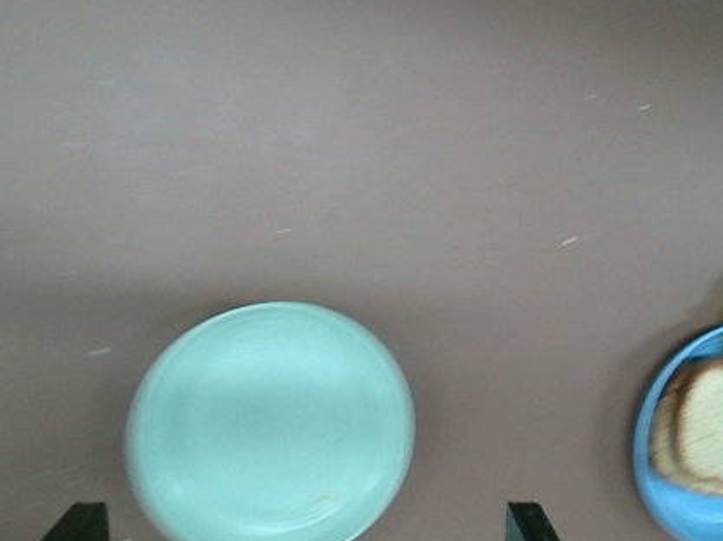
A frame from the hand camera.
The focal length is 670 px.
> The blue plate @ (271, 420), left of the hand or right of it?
Left
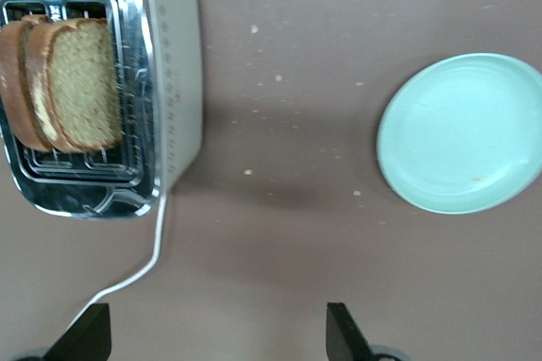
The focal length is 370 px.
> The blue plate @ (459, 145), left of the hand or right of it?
Right
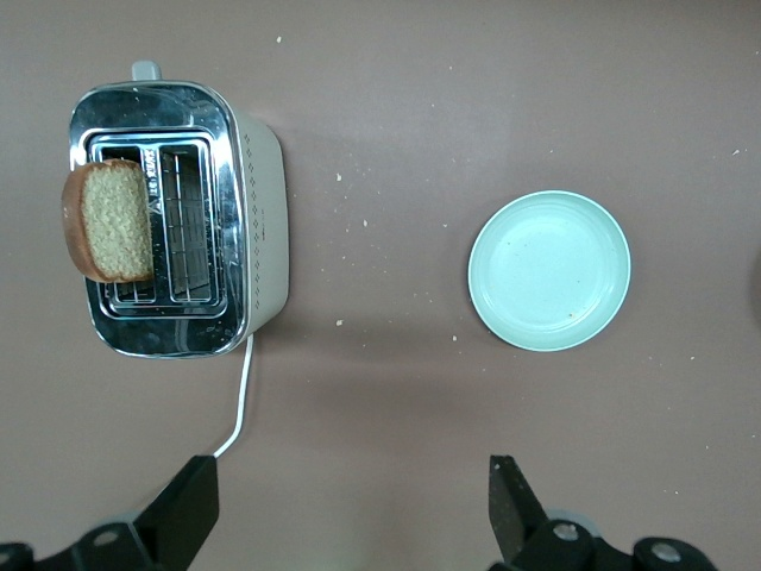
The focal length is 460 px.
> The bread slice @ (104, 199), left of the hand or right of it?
Left
